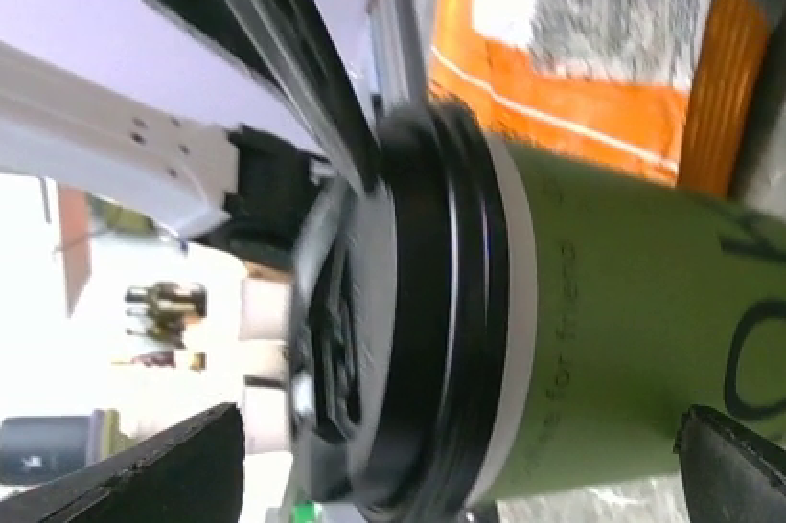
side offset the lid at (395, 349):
left 0.4 in
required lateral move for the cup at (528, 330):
right
